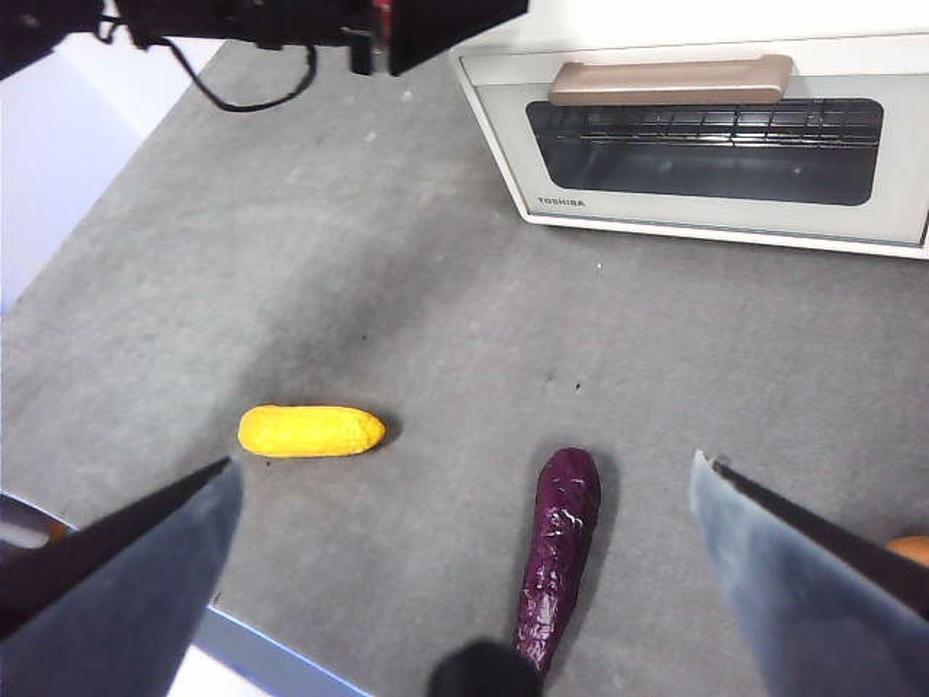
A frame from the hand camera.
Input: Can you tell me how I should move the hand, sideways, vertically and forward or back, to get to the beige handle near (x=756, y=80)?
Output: right by 5.8in, up by 3.1in, forward by 9.9in
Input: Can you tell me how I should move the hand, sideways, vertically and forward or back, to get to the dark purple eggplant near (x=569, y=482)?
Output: right by 2.4in, down by 6.4in, forward by 9.7in
